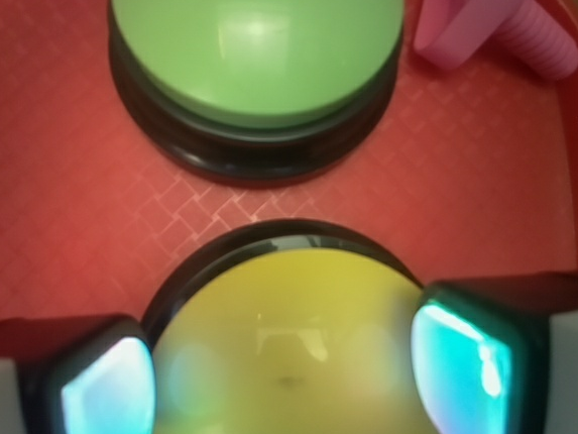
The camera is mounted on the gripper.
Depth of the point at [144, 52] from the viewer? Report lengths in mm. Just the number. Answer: 70
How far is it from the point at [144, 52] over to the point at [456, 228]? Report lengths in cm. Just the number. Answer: 10.5
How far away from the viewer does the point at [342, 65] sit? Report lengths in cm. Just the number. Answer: 7.7
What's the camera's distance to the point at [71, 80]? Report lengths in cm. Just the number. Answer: 9.9
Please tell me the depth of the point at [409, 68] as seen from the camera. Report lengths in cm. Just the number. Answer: 11.2
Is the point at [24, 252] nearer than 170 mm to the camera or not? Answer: yes
